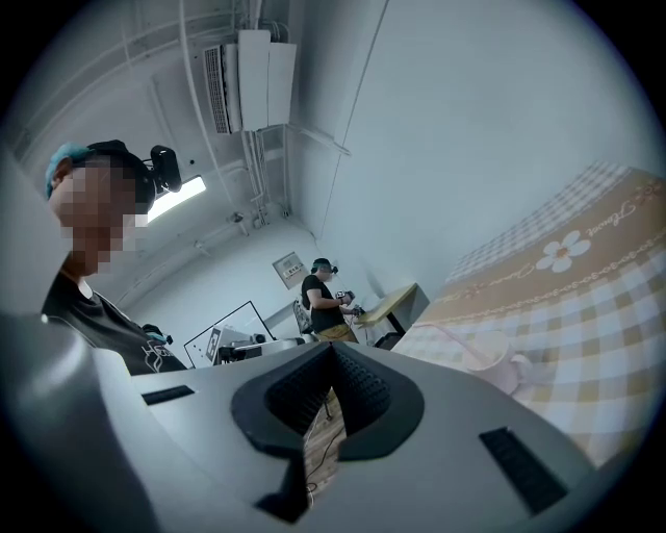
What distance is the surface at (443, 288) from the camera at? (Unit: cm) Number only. 70.3
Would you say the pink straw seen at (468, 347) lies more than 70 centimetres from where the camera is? no
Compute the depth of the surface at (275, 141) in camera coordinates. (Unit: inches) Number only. 68.6
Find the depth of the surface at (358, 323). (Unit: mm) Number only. 1555
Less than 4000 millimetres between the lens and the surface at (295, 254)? yes
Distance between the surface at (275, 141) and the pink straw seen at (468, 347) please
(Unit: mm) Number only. 2636
